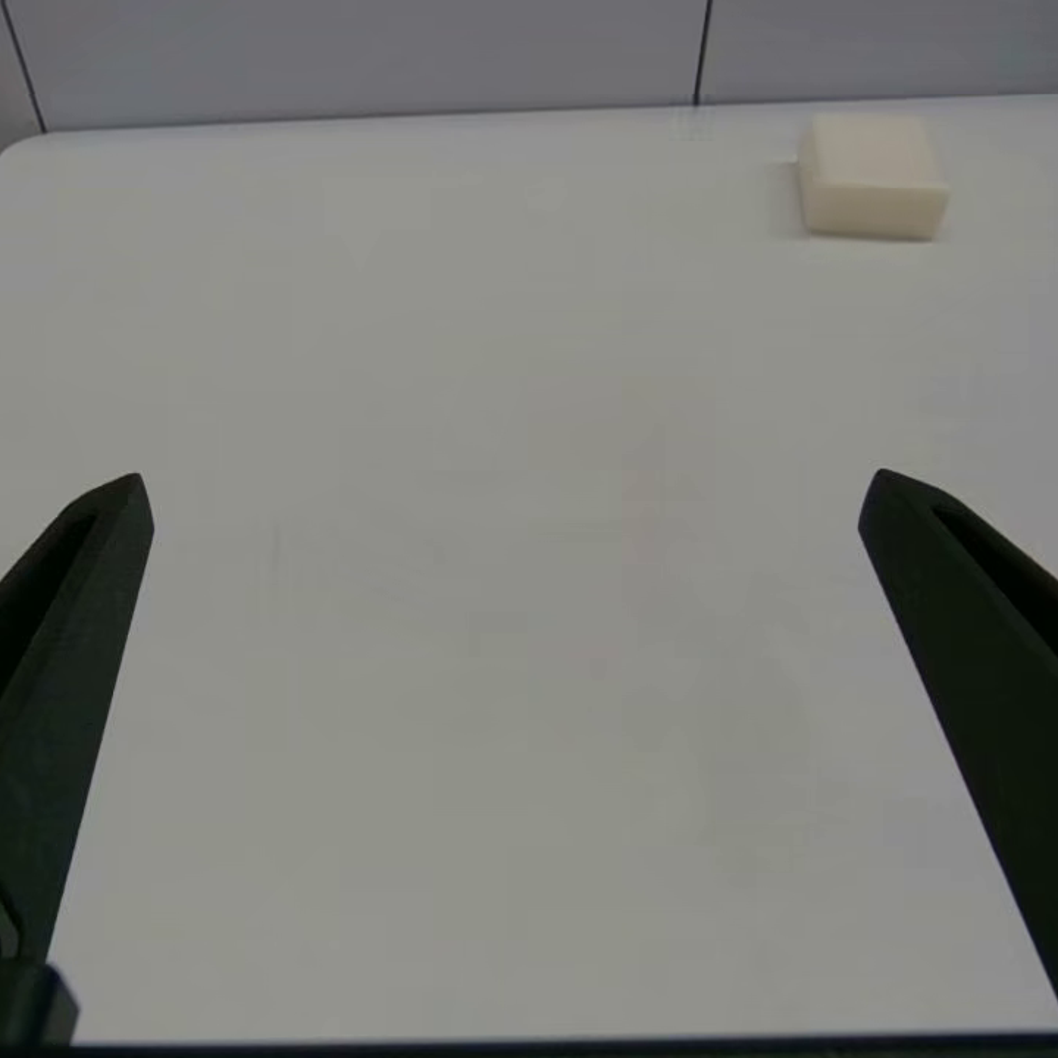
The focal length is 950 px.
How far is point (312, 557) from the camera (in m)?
0.32
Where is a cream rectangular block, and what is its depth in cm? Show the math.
Pixel: (870, 177)
Edges: (797, 177), (942, 177)
Apparent span = 942 - 797 = 145 px
Real span ≈ 6.4 cm
Depth = focal length · real span / apparent span = 950 · 6.4 / 145 = 41.9 cm
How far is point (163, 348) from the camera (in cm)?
41.0
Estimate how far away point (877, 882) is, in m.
0.23
